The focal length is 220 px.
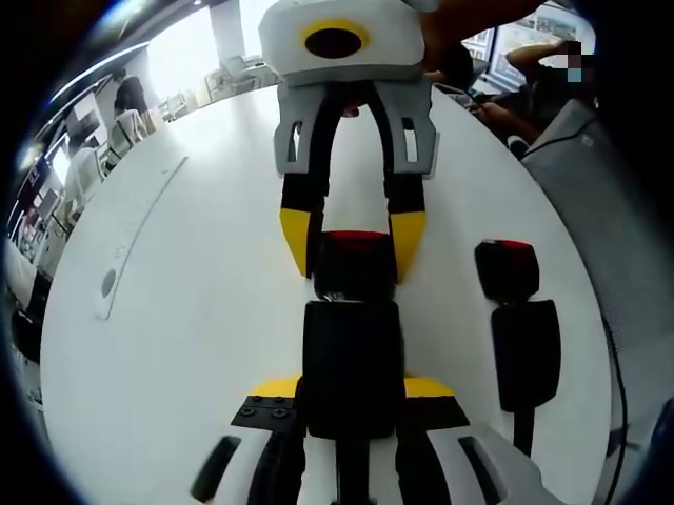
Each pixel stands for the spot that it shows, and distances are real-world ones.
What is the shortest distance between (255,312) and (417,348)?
0.117 meters

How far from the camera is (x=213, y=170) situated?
25.1 cm

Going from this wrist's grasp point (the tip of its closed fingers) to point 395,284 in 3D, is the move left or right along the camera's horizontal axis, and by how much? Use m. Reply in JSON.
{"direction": "right", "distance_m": 0.030}

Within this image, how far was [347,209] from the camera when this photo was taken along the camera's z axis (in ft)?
0.649

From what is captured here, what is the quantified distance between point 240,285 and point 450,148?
0.312 m

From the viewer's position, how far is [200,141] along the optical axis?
32.0 cm

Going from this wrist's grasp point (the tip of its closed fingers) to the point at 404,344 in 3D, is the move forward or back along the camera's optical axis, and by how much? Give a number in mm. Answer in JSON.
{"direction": "forward", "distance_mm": 23}

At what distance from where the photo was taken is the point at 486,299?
15.1cm

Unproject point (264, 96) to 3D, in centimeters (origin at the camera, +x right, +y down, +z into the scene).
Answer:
(-22.7, -47.5, 44.0)

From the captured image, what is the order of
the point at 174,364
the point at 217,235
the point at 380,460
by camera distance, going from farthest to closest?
the point at 217,235
the point at 174,364
the point at 380,460

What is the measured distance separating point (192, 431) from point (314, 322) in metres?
0.136

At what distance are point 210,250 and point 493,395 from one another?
10.40 inches

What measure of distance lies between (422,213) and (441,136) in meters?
0.255

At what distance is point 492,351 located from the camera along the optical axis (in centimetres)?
13.1

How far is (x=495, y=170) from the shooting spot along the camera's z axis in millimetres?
239

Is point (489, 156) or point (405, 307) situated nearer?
point (405, 307)

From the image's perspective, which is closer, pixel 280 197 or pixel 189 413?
pixel 189 413

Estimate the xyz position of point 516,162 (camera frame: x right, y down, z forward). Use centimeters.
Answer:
(28.0, -17.9, 26.0)

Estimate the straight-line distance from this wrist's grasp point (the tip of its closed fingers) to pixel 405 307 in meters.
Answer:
0.061

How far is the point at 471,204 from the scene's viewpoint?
0.202m

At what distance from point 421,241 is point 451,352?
0.093 metres

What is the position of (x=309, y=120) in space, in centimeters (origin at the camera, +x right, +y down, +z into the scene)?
(-2.3, -8.7, 10.8)

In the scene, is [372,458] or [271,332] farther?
[271,332]

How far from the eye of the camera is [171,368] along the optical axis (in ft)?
0.413

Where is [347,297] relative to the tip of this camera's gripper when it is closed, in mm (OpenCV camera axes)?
(-4, -42, 19)

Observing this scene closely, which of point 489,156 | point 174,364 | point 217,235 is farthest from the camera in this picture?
point 489,156

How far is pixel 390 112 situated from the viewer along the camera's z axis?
0.103m
